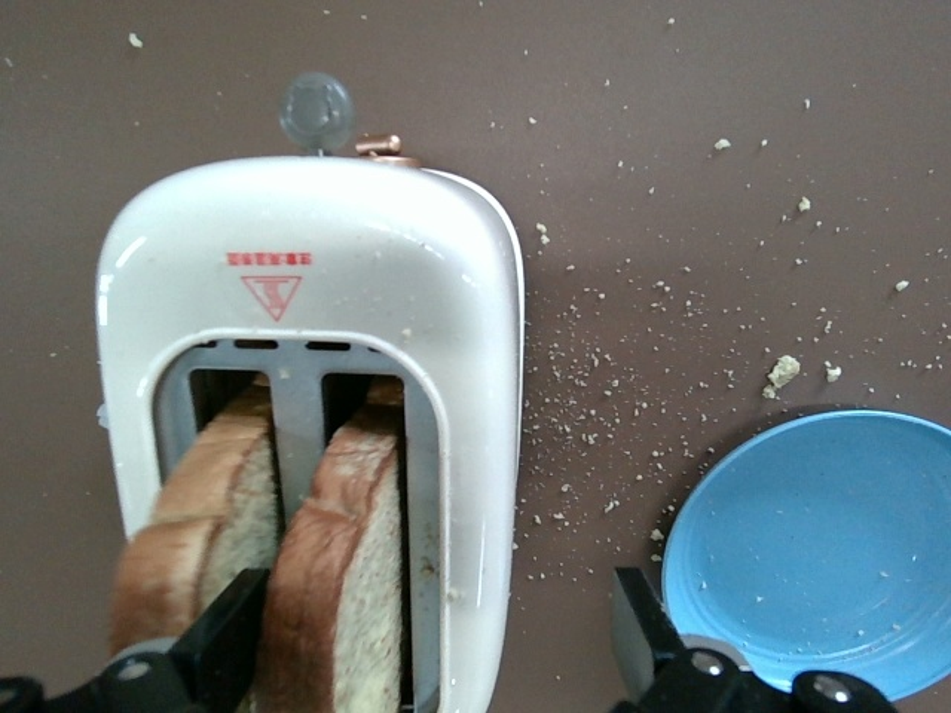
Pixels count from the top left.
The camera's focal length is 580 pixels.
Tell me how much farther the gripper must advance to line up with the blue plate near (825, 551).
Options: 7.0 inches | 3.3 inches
7.0 inches
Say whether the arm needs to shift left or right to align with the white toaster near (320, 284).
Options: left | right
left
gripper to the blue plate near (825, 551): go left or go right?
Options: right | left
right
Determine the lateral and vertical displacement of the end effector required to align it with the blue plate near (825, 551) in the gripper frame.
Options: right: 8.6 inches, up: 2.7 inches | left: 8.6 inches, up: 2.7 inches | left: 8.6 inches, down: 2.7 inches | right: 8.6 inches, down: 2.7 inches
right: 8.6 inches, down: 2.7 inches
